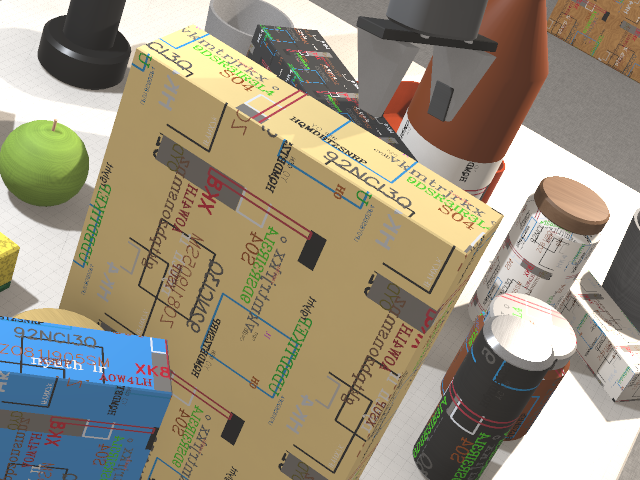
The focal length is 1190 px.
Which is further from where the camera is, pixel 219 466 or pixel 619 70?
pixel 619 70

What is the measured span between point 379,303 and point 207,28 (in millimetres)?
558

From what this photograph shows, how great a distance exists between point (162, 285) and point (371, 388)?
0.135 m

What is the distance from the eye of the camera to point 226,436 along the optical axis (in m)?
0.692

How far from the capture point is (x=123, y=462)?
608mm

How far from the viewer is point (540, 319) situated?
90.7 centimetres

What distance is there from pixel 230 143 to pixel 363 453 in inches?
7.58

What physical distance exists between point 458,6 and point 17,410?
0.316 meters

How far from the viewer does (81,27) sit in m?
1.093

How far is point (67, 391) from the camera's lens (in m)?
0.569

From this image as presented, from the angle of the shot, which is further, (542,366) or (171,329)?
(542,366)

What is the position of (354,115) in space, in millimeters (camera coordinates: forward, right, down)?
(942, 27, -99)

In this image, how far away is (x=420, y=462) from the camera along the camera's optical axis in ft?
2.829

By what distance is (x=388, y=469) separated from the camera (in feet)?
2.819

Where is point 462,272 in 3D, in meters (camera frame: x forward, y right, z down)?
(0.592, 0.071, 0.016)

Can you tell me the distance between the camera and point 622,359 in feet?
3.316

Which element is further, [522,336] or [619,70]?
[619,70]
